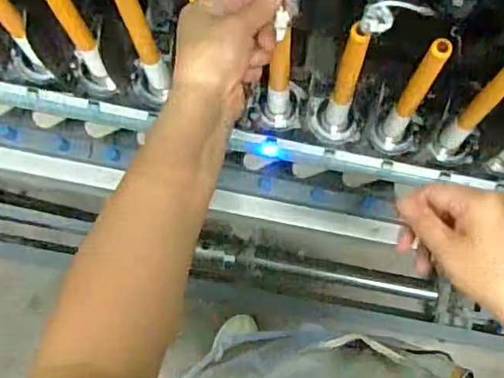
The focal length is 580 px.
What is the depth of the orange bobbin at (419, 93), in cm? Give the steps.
Endpoints: (445, 38), (385, 146)
Real span ≈ 12.7 cm
Span in the image = √((445 − 385)² + (146 − 38)²) = 124 px
Distance from the camera = focal length × real span / span in the image = 580 × 12.7 / 124 = 59.4 cm
